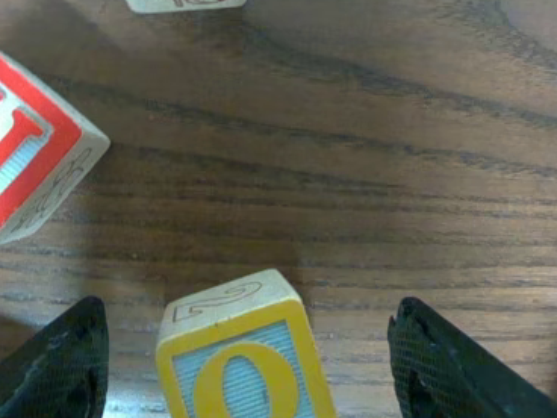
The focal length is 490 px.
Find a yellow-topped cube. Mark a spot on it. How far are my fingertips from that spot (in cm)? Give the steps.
Where the fingertips would meet: pixel (240, 328), depth: about 9.5 cm
Yellow-topped cube: pixel (239, 370), depth: about 9.0 cm
Forward = object depth - fingertip depth = 9.0 - 9.5 = -0.5 cm
Right of the fingertips: about 0.0 cm
Down from the fingertips: about 0.6 cm
Straight-line distance = sqrt(forward^2 + right^2 + down^2) = sqrt((-0.5)^2 + 0.0^2 + 0.6^2) = 0.8 cm
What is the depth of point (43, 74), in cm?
12.0
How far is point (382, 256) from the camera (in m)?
0.125
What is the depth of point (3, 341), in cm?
11.5
